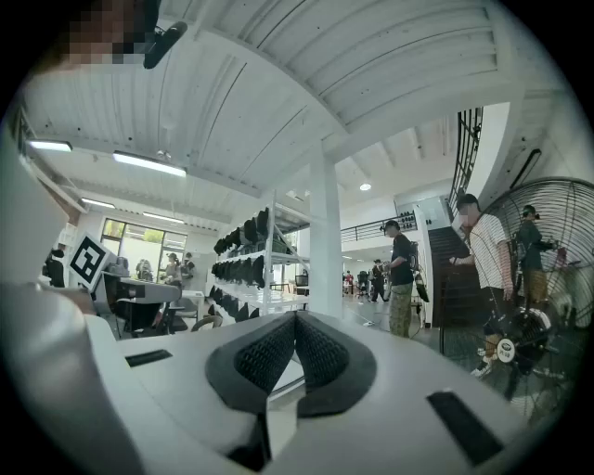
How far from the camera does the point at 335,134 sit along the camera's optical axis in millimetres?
1392

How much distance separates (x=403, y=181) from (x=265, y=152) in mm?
6467

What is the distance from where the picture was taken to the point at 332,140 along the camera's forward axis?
1.413 metres

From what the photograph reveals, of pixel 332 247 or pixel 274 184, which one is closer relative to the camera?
pixel 332 247

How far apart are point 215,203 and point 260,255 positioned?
2.847 m

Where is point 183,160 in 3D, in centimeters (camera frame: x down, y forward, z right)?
(-122.6, 163.8, -177.8)

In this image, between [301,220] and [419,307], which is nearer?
[301,220]

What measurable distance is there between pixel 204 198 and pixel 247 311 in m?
2.957

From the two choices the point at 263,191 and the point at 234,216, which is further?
the point at 234,216

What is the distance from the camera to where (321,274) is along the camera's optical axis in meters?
1.196

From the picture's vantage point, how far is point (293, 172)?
1.870 m

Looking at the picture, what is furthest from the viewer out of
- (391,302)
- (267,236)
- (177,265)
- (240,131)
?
(177,265)

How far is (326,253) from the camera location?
1.204m

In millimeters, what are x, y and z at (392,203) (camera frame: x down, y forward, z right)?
(-1685, 5853, 4525)

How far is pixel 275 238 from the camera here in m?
1.377

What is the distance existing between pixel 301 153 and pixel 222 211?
2781 millimetres

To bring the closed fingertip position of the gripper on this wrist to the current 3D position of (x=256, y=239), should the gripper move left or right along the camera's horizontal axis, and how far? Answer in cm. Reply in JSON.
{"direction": "left", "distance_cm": 38.3}

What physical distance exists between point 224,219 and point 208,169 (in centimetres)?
201.6

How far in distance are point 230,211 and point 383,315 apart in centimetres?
466.0

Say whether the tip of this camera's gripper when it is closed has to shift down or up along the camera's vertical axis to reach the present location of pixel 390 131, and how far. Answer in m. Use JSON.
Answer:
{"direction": "up", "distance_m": 1.154}

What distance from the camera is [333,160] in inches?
61.41

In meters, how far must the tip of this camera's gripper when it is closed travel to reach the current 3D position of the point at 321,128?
1.881

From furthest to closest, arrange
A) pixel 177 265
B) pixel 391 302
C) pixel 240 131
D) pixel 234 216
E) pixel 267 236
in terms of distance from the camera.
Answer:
pixel 234 216 > pixel 177 265 > pixel 391 302 > pixel 240 131 > pixel 267 236

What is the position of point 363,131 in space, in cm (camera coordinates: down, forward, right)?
(-109.4, 113.6, 66.7)

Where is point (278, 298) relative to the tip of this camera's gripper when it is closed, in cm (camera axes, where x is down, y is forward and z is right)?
(52.3, 117.6, -17.5)

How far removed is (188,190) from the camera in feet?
8.195

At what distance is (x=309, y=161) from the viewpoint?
164.7 centimetres
